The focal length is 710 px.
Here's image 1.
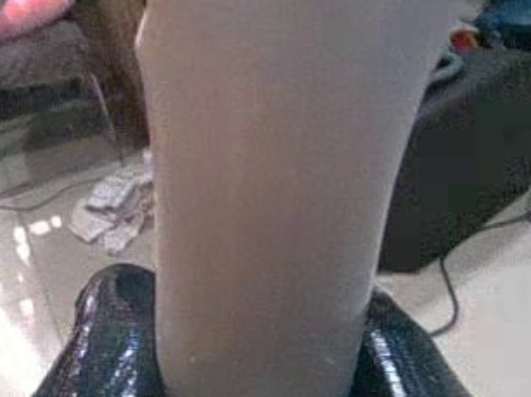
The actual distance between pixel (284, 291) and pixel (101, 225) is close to 1.51 m.
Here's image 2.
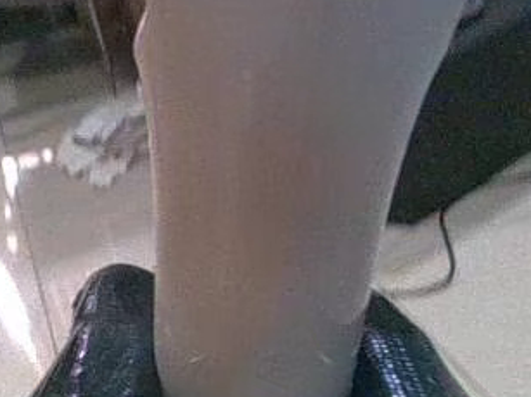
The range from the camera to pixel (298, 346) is 0.06 m.
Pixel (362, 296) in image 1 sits 0.07 m from the camera.
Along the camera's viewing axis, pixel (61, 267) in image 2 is 1.20 m out.
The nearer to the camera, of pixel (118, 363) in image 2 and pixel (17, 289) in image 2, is pixel (118, 363) in image 2.
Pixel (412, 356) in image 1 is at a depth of 0.07 m.
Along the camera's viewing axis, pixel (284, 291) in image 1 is 0.06 m out.
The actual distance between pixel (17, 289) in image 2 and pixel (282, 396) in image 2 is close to 1.19 m.
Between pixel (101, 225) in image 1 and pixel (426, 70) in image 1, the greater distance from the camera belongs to pixel (101, 225) in image 1.
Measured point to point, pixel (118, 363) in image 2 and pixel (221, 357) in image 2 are 0.01 m apart.
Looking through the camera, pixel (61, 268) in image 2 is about 1.20 m away.
